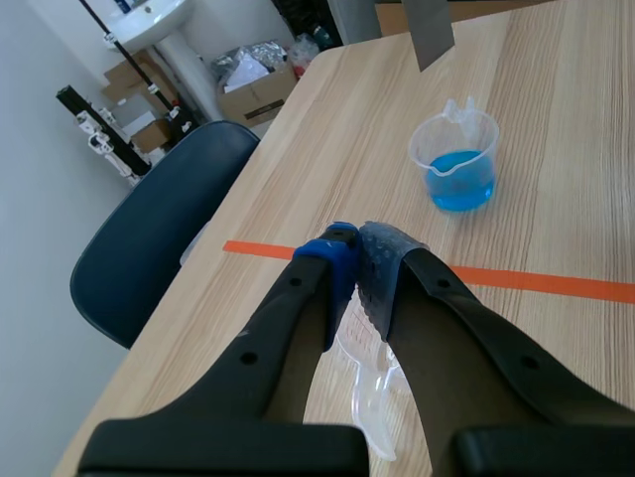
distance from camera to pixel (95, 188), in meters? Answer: 1.816 meters
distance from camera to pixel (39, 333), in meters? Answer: 1.368 meters
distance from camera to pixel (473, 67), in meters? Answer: 0.621 meters
